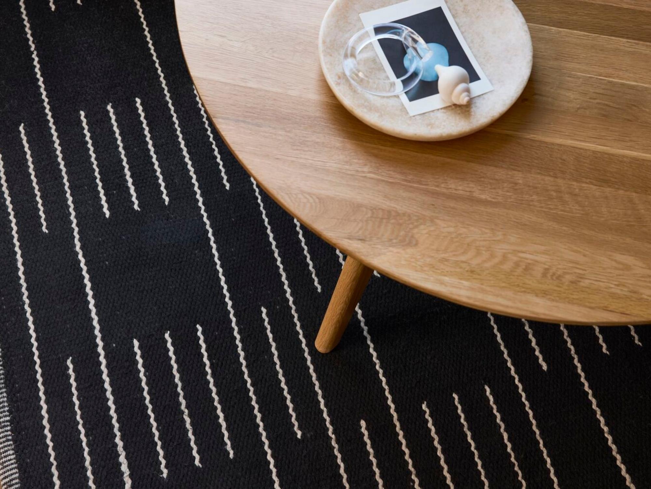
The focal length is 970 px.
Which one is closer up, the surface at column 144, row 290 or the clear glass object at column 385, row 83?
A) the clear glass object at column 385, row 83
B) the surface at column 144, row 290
A
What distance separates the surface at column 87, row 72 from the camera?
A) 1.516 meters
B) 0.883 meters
A
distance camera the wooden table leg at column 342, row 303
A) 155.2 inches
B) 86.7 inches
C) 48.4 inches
C
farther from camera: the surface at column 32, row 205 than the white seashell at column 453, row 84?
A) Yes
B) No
A
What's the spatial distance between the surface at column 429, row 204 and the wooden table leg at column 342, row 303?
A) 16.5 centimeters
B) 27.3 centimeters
B
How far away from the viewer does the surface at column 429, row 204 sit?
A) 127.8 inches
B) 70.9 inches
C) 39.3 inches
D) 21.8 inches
C
